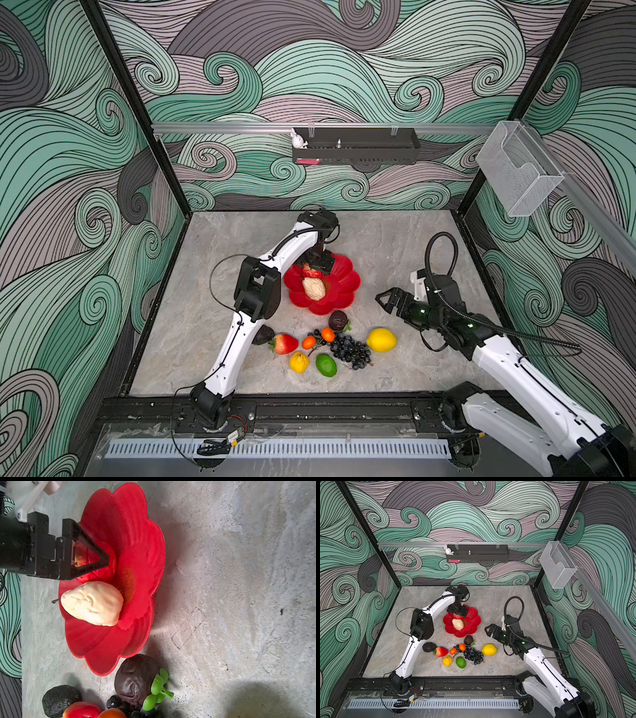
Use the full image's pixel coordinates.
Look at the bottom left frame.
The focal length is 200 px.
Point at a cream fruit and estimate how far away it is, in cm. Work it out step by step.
Location: (93, 604)
Edge pixels: (66, 591), (120, 611)
Size in the image = √((120 - 66)² + (611 - 591)²) = 58 px
Actual size ≈ 8.4 cm
Distance = focal length · actual size / size in the image = 200 · 8.4 / 58 = 29.0 cm
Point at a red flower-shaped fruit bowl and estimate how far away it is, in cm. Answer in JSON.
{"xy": [136, 534], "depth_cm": 30.4}
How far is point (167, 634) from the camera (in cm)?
27.0
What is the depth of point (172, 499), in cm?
27.3
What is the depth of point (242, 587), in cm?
20.9
